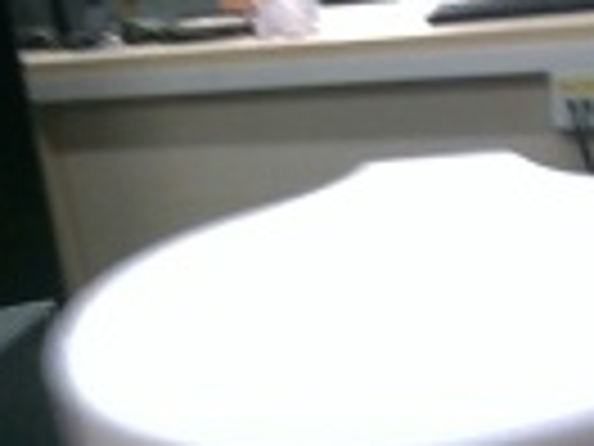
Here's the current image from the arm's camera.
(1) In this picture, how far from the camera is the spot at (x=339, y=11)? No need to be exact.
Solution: From where the picture was taken, the spot at (x=339, y=11) is about 7 feet away.
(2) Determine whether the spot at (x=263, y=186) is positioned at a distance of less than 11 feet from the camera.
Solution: Yes.
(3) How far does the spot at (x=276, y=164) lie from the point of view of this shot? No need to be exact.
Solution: The depth of the spot at (x=276, y=164) is 5 feet.
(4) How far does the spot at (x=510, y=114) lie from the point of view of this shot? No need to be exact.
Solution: The spot at (x=510, y=114) is at a depth of 5 feet.
